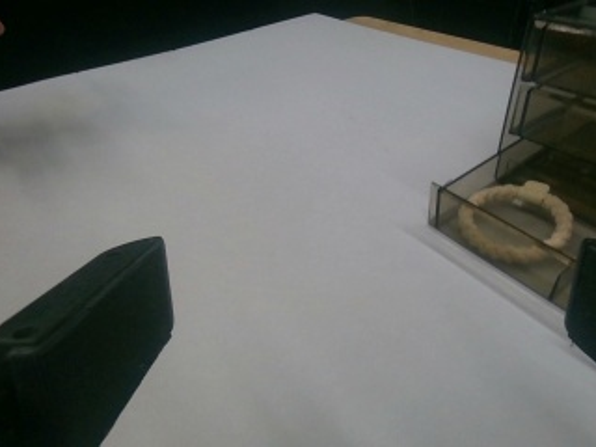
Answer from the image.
Is it pixel (246, 38) or pixel (455, 248) that's closer to the camera? Answer: Pixel (455, 248) is the nearer one.
Depth estimate for pixel (552, 73), please. (in mm) Answer: Roughly 204 mm from the viewpoint.
How much distance separates the camera from pixel (254, 265), in mm? Answer: That's 228 mm.
Could you check if pixel (203, 250) is closer to the camera than 100 mm? Answer: no
